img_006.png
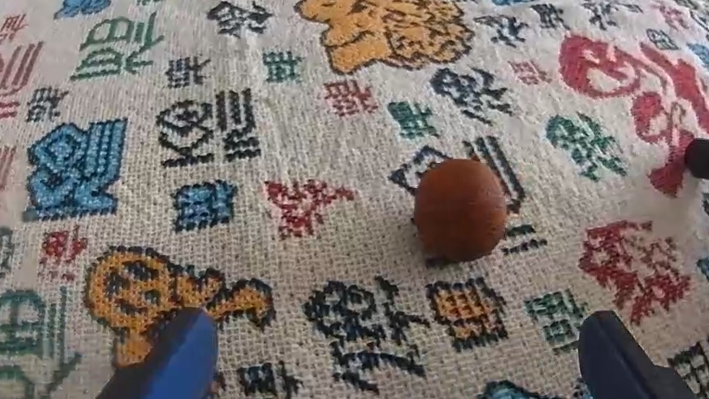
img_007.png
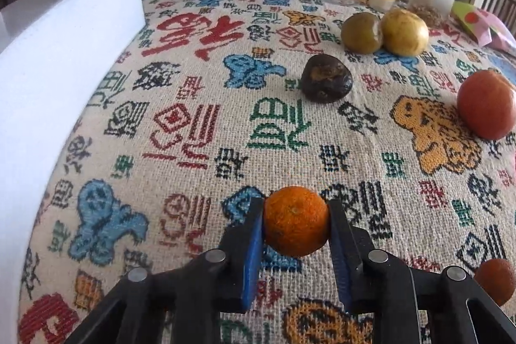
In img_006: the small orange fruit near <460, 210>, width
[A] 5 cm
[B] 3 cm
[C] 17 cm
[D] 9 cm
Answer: [B] 3 cm
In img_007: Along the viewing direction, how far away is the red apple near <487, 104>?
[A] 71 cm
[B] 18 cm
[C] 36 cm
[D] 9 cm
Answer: [B] 18 cm
